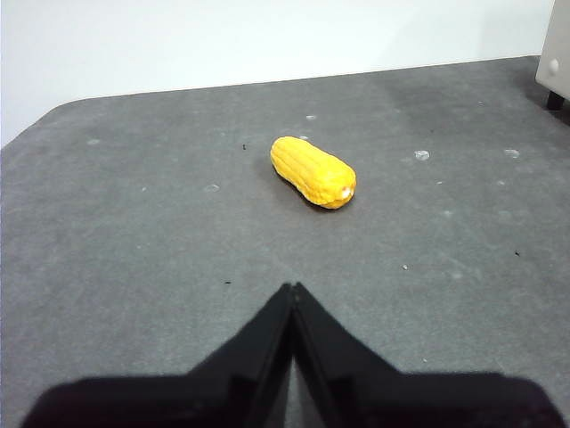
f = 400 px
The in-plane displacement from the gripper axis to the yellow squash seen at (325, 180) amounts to 0.028 m right and 0.024 m down.
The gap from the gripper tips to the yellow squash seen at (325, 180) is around 0.236 m.
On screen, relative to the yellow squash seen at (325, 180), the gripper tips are lower.
